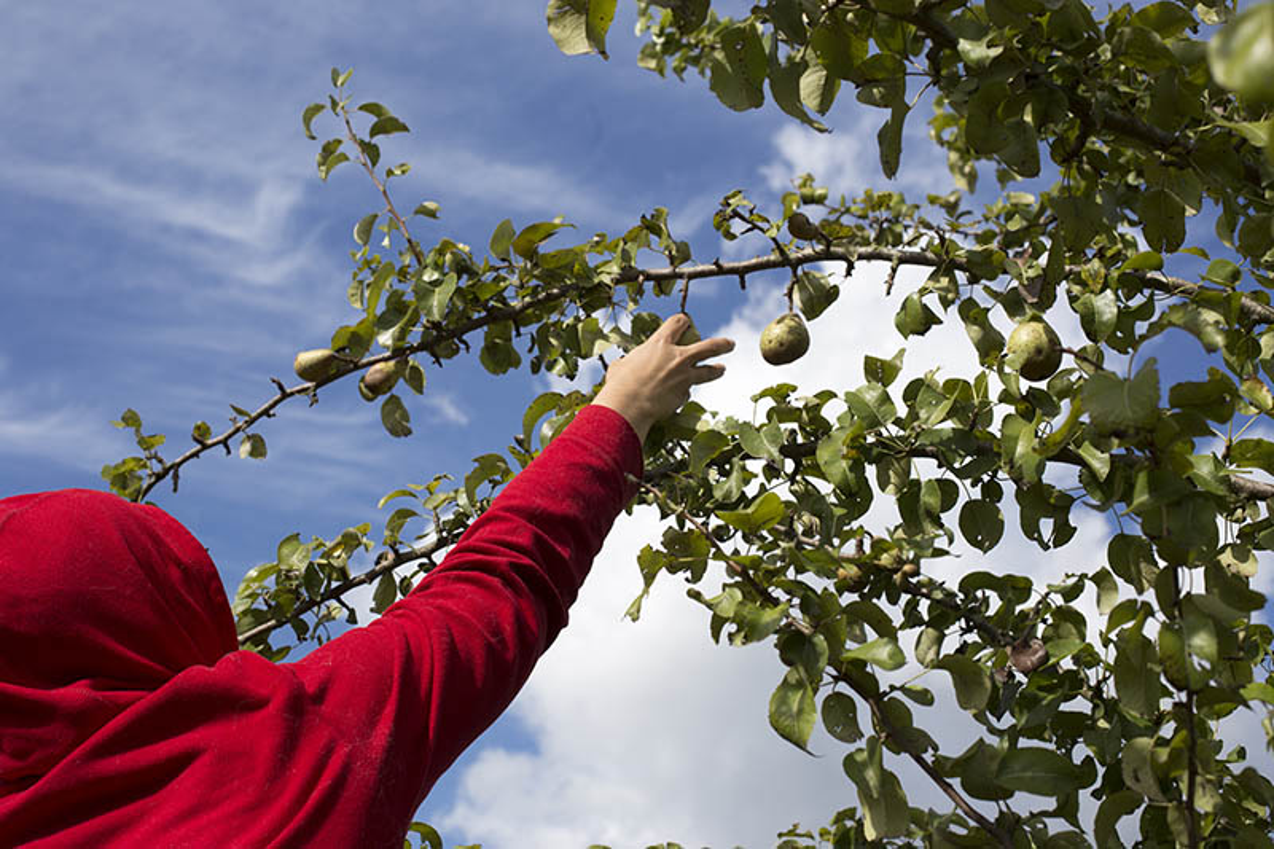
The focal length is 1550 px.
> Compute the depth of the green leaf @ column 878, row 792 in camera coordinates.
132 centimeters
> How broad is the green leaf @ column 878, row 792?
4 centimeters
